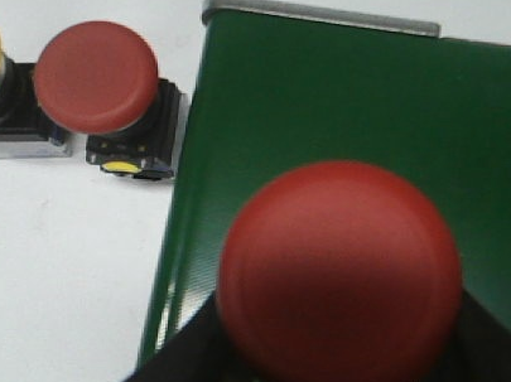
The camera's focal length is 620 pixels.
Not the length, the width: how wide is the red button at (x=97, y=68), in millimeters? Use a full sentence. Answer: The real-world width of the red button at (x=97, y=68) is close to 37mm.
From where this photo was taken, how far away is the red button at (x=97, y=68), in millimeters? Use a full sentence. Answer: The image puts the red button at (x=97, y=68) at a depth of 195mm.
